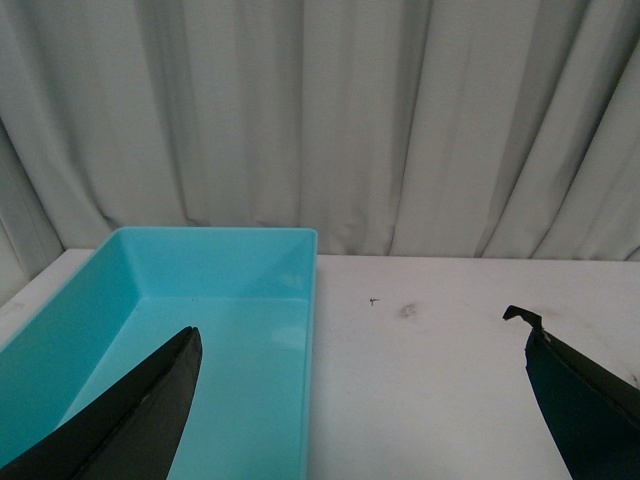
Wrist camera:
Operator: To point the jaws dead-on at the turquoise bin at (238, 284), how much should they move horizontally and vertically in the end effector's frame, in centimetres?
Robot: 11.1 to the left, 22.7 down
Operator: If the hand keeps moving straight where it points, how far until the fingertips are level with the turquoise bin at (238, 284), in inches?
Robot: 13.3
